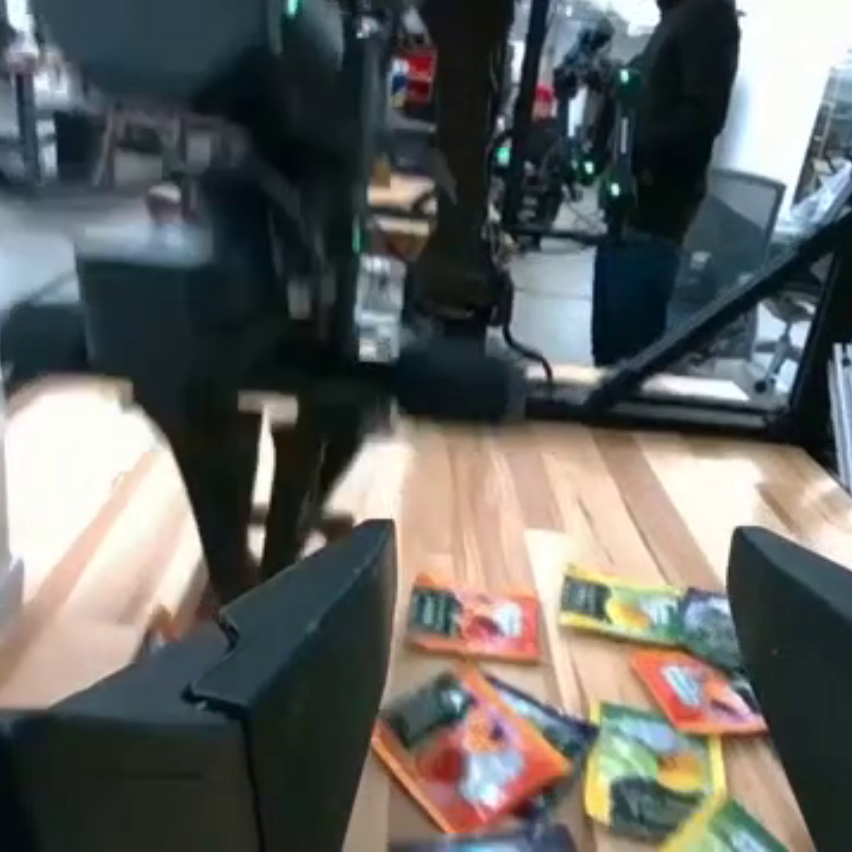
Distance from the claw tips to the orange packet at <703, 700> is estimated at 0.336 m.
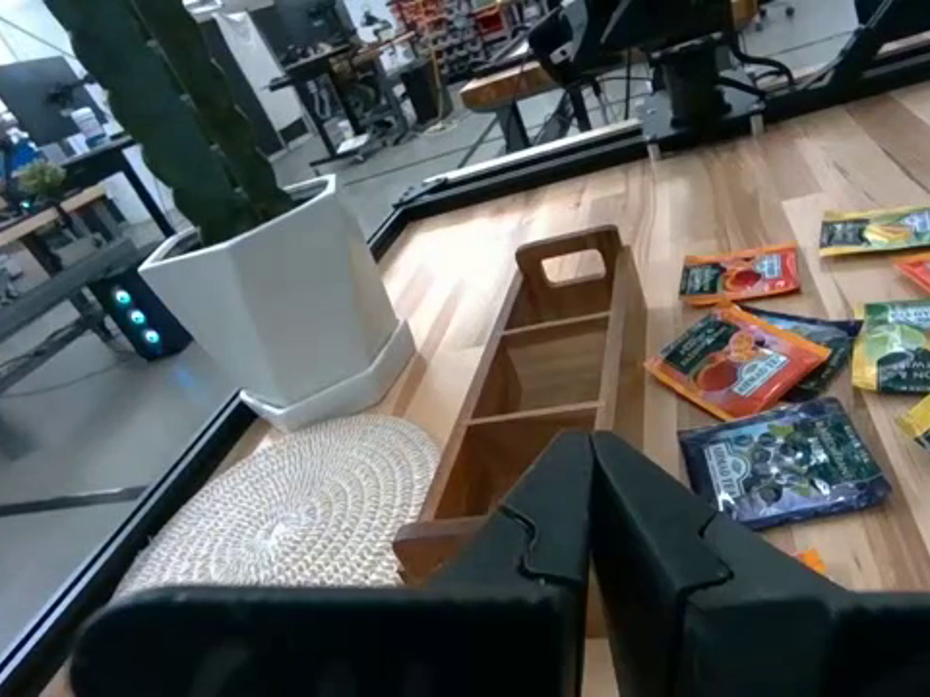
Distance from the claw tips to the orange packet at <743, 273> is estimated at 0.342 m.
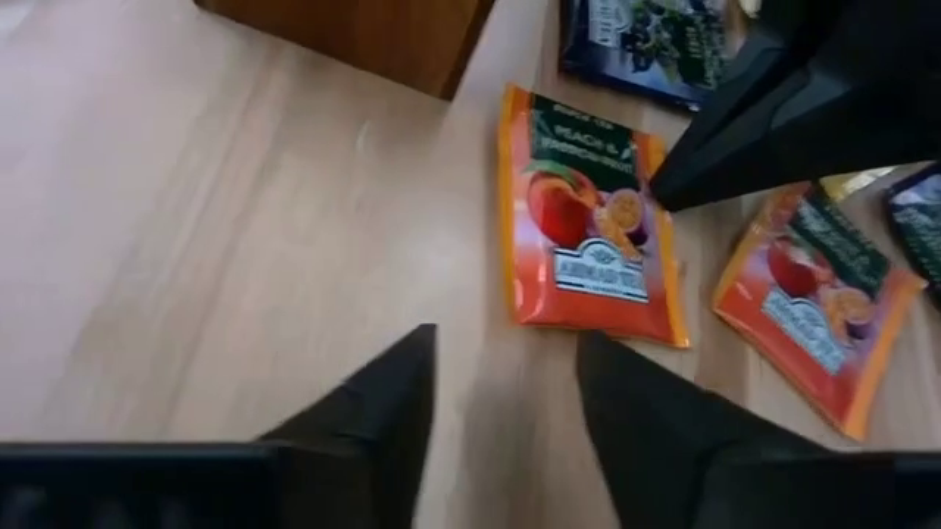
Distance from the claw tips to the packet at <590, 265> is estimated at 0.043 m.
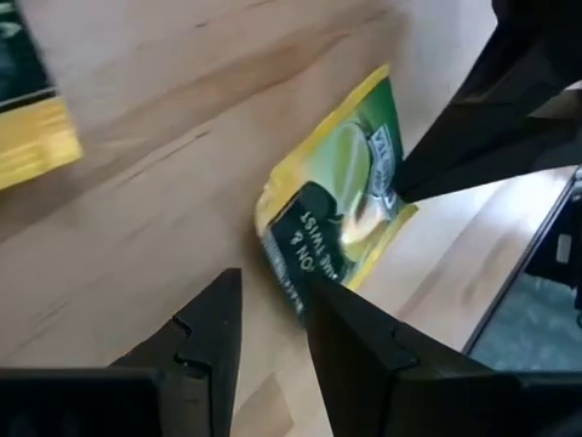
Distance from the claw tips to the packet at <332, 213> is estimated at 0.034 m.
